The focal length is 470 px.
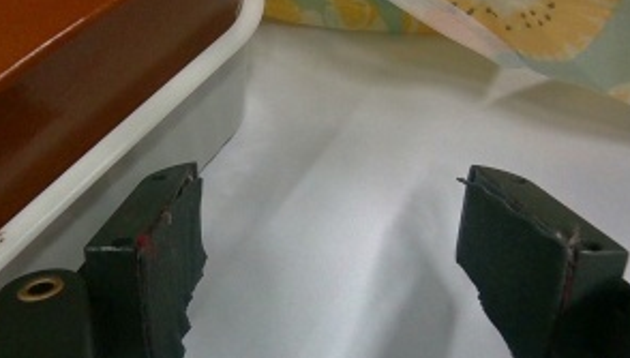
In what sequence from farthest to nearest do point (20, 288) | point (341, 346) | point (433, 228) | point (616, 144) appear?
point (616, 144) > point (433, 228) > point (341, 346) > point (20, 288)

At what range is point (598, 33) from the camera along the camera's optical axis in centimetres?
10.9

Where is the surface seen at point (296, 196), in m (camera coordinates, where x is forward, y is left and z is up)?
(0.126, 0.005, -0.005)

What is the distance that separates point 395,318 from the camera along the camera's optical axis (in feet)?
0.363

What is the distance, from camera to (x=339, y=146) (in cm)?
13.7

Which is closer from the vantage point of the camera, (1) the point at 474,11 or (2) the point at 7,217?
(2) the point at 7,217

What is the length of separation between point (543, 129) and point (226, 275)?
108 millimetres

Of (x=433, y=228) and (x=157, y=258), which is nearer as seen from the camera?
(x=157, y=258)

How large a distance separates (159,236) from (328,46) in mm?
110

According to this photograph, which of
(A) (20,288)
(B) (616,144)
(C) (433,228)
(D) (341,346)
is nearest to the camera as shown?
(A) (20,288)

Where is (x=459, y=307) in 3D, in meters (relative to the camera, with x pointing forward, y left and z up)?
(0.114, -0.035, -0.031)

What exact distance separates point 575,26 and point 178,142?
0.308ft

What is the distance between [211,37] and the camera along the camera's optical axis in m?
0.098

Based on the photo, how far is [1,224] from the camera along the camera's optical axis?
70mm

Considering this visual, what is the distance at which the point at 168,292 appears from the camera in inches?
2.79

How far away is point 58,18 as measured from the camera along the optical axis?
69 millimetres

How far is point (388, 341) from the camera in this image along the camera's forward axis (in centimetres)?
10.7

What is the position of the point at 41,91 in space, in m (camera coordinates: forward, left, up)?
(0.067, 0.041, 0.013)

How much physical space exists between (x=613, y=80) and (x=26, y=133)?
125 millimetres

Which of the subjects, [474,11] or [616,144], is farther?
[616,144]

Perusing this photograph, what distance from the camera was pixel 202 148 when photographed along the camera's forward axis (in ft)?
0.387

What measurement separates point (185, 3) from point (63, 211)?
44mm
